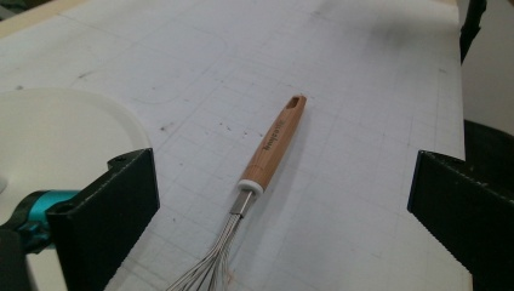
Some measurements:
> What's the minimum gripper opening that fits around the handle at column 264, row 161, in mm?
21 mm.
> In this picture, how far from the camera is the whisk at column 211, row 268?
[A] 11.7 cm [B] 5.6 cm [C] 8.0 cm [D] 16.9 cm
D
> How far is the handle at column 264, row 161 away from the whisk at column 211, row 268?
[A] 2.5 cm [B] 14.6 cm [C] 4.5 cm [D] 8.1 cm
D
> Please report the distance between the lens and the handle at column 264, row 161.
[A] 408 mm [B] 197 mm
B
